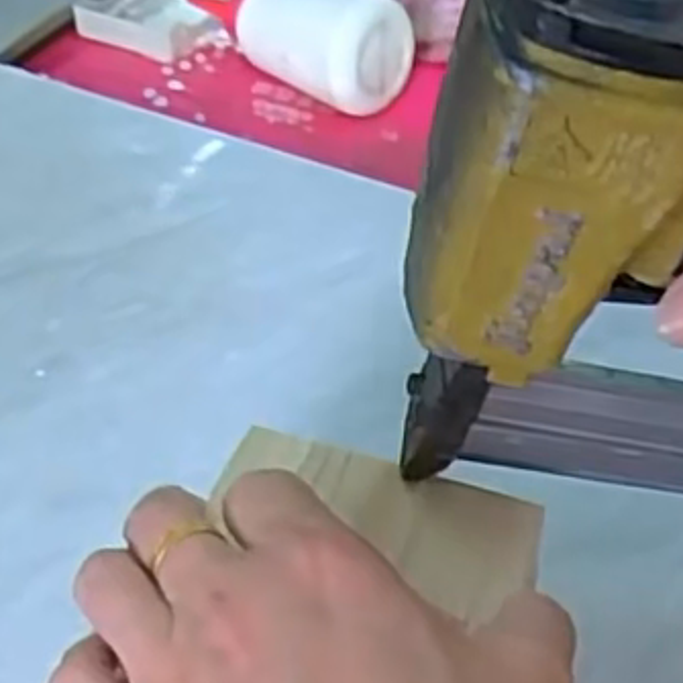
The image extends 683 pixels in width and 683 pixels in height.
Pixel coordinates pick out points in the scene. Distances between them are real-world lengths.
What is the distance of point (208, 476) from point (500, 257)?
20.7cm

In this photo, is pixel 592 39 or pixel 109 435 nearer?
pixel 592 39

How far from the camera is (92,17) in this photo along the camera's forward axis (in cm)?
73.0

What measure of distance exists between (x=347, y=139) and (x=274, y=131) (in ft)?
0.141

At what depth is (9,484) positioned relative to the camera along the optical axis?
45.1cm

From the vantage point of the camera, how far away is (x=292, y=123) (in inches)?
26.38

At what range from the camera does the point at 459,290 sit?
0.286 metres

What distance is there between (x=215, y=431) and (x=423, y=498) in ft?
0.427

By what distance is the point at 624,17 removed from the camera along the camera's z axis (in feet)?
0.809

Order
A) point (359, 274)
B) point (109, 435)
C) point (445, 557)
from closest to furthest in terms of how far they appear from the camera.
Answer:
point (445, 557), point (109, 435), point (359, 274)

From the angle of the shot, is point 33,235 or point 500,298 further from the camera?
point 33,235

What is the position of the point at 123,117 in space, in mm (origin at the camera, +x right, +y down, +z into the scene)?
(-116, -119, 640)

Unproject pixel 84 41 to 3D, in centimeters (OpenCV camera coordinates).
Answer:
(-15.4, -18.0, 72.7)

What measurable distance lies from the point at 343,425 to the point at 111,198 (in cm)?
19.2

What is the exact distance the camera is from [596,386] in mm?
342

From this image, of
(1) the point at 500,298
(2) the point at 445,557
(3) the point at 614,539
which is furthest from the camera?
(3) the point at 614,539

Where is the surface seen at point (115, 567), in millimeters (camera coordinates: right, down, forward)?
(-59, 59, 308)

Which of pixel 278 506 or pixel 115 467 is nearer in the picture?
pixel 278 506

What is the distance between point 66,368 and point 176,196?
122 millimetres

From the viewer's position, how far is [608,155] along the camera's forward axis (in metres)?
0.259

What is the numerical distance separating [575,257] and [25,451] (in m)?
0.265

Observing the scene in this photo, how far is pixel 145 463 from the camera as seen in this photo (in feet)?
1.503

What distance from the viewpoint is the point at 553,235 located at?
27.2 centimetres
